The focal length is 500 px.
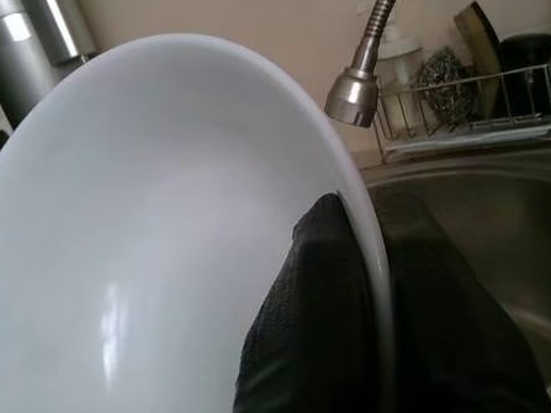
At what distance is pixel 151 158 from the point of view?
0.14 meters

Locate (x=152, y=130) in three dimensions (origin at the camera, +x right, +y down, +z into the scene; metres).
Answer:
(-0.032, -0.020, 0.133)

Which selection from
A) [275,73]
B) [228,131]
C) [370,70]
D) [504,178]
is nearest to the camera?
[275,73]

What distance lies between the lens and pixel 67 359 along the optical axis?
0.15 metres

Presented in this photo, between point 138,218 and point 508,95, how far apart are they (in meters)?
0.44

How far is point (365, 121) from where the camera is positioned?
1.231 feet

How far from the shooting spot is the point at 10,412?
0.472ft

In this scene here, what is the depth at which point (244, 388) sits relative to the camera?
2.59 inches

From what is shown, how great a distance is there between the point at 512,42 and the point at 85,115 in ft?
1.54

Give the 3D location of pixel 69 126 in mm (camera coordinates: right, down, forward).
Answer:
(-53, -21, 132)

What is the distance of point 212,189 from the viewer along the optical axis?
0.14 meters

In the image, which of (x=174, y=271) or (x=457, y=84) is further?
(x=457, y=84)

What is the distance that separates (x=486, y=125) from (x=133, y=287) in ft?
1.48

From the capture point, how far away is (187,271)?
14.7 centimetres

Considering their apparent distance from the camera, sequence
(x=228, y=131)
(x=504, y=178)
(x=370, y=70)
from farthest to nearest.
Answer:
(x=504, y=178) → (x=370, y=70) → (x=228, y=131)

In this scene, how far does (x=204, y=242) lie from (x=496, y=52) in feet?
1.37

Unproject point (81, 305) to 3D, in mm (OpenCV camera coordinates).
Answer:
(-56, 28, 152)

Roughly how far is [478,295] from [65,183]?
11.8cm

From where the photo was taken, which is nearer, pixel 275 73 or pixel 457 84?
pixel 275 73

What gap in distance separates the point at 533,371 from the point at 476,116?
495 millimetres

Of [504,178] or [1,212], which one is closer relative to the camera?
[1,212]

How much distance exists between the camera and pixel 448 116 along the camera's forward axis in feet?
1.74

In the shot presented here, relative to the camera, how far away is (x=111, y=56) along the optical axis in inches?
4.46
